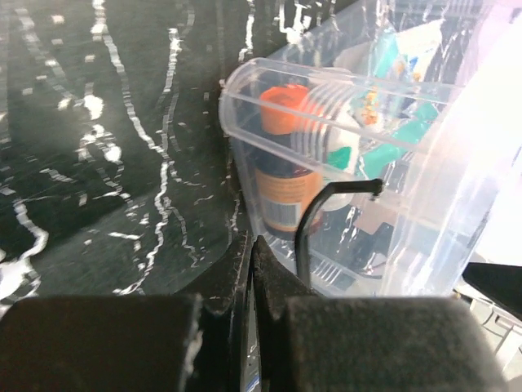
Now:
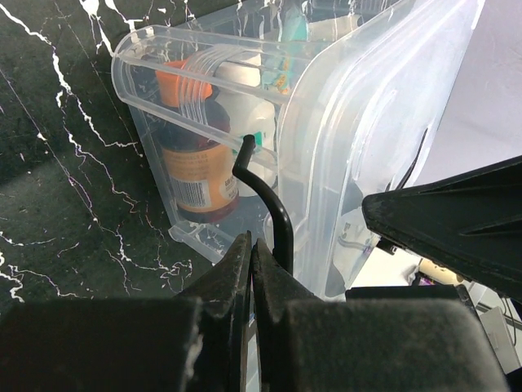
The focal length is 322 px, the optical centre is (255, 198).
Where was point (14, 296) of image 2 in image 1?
[158, 231]
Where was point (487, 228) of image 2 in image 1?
out of view
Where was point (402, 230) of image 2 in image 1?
moved
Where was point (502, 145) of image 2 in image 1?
out of view
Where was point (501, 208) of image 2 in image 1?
out of view
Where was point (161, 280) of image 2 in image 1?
hidden
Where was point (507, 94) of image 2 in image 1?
out of view
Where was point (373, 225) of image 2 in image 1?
moved
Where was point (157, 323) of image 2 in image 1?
on the gripper
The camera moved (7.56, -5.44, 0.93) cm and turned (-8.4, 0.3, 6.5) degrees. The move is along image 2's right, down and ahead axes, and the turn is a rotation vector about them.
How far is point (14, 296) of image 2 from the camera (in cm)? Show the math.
Same point in image 1: (158, 231)
Lens distortion: small
Without the rotation = (158, 231) rotated by (8.4, -0.3, -6.5) degrees = (158, 195)
Parallax in x = 158 - 14 = 144 px
Pixels from centre = 158 - 255 = -97 px
Depth = (focal length * move right - pixels from centre * move ahead) / parallax = (322 * 7.56 - (-97) * 0.93) / 144 = (2434.32 - (-90.21)) / 144 = 2524.53 / 144 = 17.5 cm
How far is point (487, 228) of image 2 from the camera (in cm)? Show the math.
Same point in image 1: out of view, so can't triangulate
Depth: about 11.5 cm
